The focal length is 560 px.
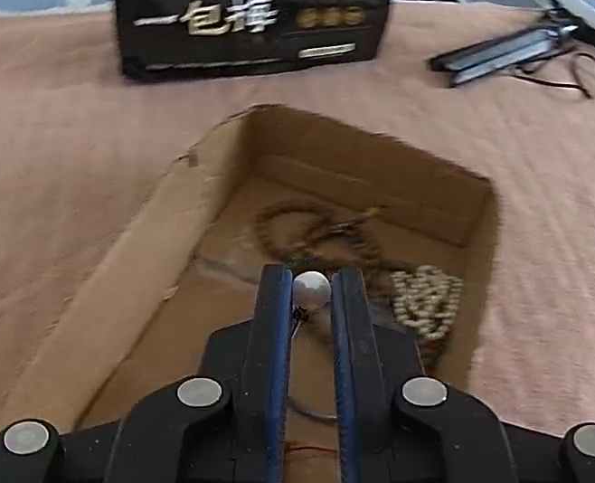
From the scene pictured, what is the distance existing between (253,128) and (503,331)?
0.656ft

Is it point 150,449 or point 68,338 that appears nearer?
point 150,449

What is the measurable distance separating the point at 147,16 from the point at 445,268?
28.5 cm

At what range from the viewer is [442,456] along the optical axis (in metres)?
0.072

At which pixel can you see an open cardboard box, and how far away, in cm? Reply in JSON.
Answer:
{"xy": [161, 241], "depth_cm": 29.9}

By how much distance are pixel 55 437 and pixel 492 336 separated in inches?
11.33

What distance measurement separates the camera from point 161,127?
16.03 inches

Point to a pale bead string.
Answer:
[428,296]

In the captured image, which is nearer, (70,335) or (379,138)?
(70,335)

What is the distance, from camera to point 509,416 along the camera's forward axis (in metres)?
0.284

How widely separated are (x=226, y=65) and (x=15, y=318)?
266 millimetres

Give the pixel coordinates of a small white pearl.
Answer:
(310,288)

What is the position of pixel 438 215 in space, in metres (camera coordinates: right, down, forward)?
(0.088, -0.015, 0.341)

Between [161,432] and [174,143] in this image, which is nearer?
[161,432]

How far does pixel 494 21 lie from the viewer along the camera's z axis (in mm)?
550

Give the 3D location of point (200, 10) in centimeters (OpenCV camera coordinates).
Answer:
(-7.7, -17.7, 40.1)

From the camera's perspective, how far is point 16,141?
382mm

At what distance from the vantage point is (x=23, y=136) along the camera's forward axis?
15.19 inches

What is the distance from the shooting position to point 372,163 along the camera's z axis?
1.109 feet

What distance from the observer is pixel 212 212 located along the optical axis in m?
0.343
